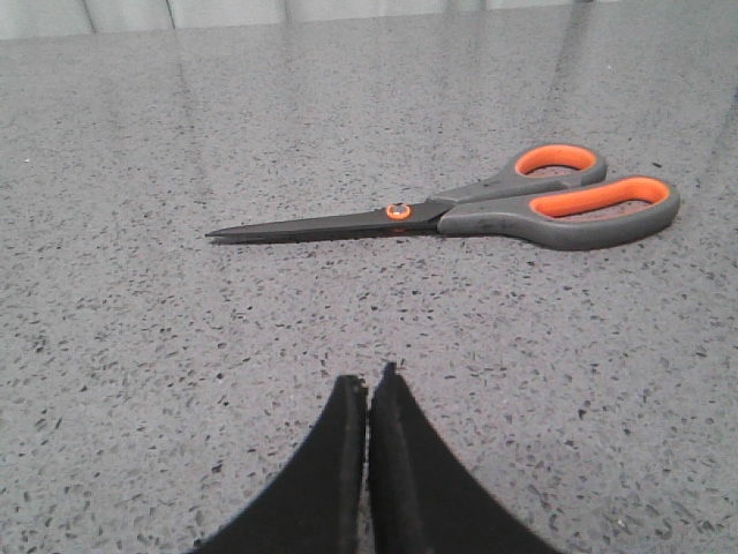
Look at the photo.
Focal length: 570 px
[request] Is the scissors at (461, 211) nearer the camera than point (692, 289), or is it the reverse?
a: point (692, 289)
b: the scissors at (461, 211)
[reply] a
[request] Determine whether point (641, 342) or point (141, 491) is closer to the camera.
a: point (141, 491)
b: point (641, 342)
[reply] a
[request] Say the depth of point (283, 308).
a: 21.0 centimeters
b: 10.7 centimeters
[reply] a
[request] Determine whether point (511, 262) is located at a distance greater than 10 centimeters from the camera.
a: Yes
b: No
[reply] a
